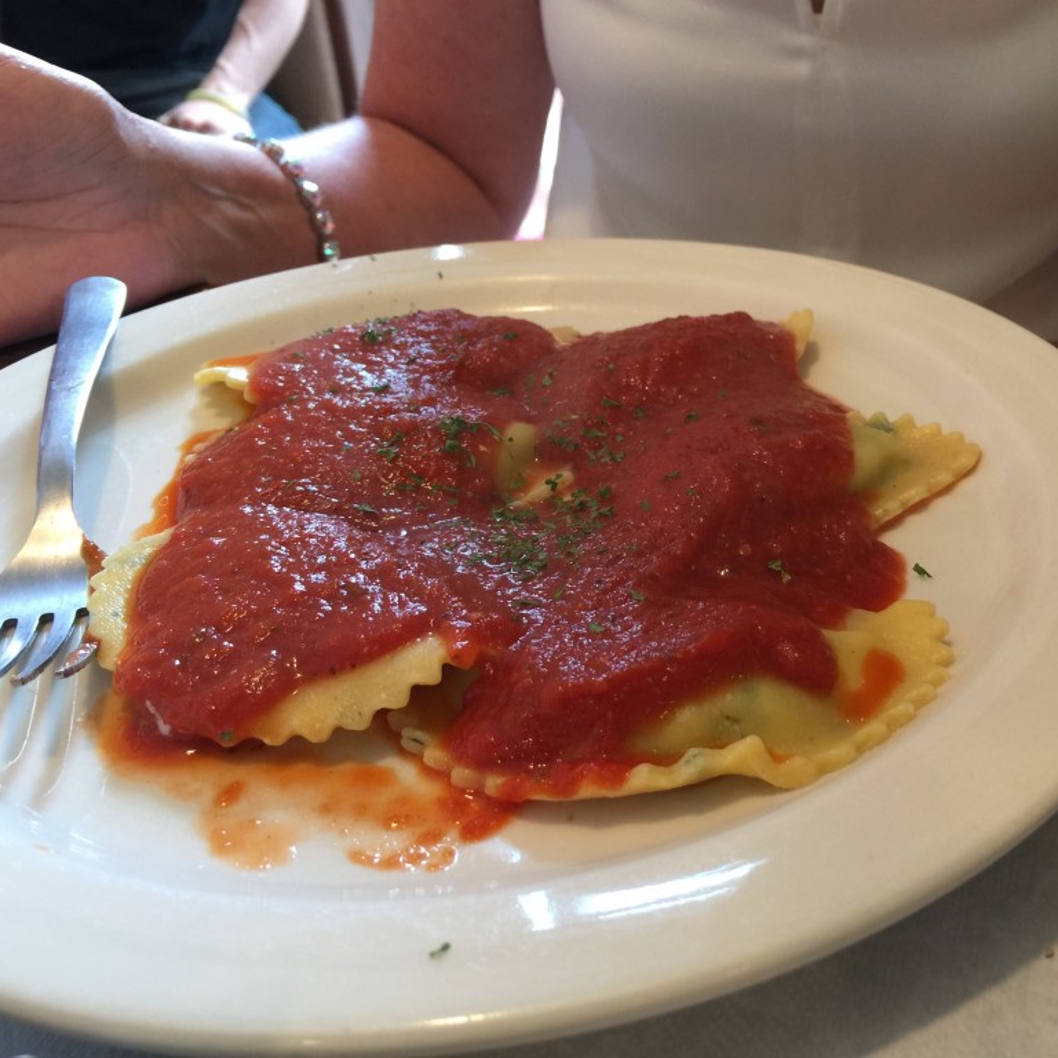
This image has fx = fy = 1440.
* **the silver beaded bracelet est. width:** 8 mm
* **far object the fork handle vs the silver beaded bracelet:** The silver beaded bracelet
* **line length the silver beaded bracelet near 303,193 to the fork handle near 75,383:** 147 mm
